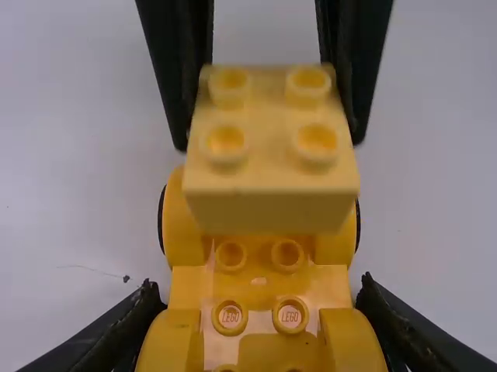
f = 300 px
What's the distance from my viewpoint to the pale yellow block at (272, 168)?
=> 5.9 cm
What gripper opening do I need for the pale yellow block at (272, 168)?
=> 3.3 cm
